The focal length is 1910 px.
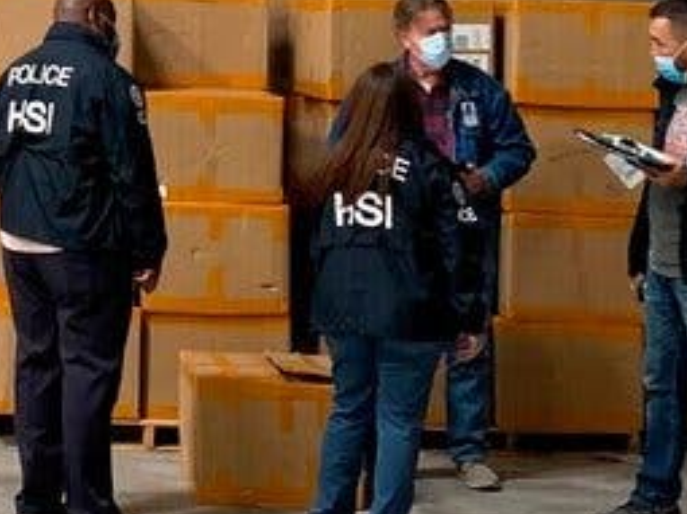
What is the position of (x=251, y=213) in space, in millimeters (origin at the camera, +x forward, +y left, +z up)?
(7437, 355, 168)

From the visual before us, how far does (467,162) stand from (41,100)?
1.69 metres

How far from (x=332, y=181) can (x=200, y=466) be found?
1.44 m

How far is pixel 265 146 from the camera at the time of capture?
293 inches

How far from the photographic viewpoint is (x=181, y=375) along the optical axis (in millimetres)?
7019

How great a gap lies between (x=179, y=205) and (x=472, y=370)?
4.38 feet

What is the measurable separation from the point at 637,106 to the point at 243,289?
1.71 m

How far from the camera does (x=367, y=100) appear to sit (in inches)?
216

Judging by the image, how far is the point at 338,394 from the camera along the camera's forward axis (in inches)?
224

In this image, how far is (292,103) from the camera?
309 inches

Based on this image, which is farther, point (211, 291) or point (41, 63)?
point (211, 291)

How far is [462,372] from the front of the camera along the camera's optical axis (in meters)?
6.97

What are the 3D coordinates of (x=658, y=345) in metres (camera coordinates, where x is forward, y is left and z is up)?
(6.02, -0.99, -0.28)

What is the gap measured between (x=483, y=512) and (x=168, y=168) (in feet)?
6.21

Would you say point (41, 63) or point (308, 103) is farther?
point (308, 103)

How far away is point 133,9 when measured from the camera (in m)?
7.55

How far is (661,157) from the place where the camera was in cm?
566

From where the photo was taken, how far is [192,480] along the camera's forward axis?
6626 mm

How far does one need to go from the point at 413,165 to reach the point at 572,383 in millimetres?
2359

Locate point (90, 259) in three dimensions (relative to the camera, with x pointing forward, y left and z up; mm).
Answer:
(5799, 763, -7)

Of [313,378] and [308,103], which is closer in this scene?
[313,378]
